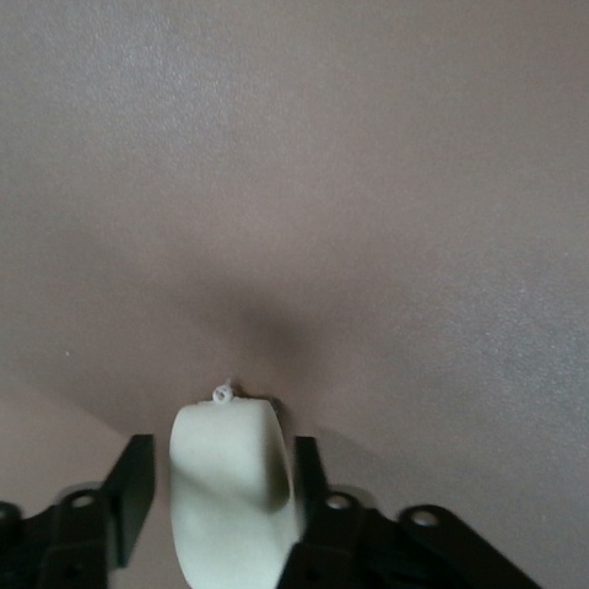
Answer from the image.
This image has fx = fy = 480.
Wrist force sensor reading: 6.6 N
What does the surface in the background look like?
A plain, slightly shiny grey-brown surface

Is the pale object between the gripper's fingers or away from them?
It is between the two fingers.

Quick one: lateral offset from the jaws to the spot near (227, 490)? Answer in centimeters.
0.3 centimeters right

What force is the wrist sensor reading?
6.6 N

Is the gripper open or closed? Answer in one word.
Open

